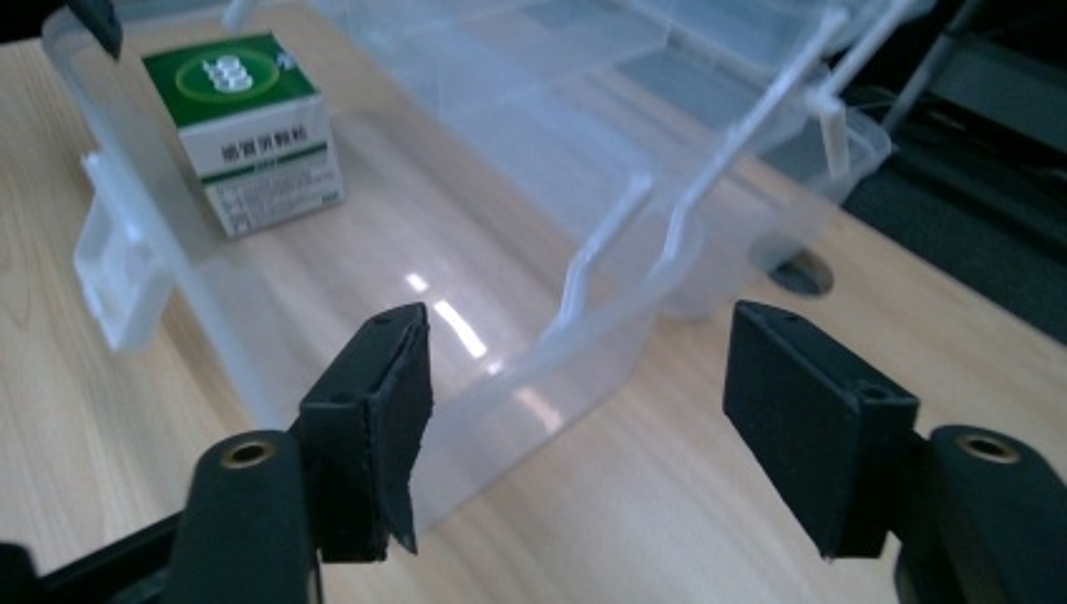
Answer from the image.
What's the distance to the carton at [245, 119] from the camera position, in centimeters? Measured from the camera, the carton at [245, 119] is 28.7 centimeters away.
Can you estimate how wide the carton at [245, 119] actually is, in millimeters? The width of the carton at [245, 119] is 76 millimeters.
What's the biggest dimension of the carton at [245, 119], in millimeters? The object referred to as the carton at [245, 119] is roughly 113 millimeters long.
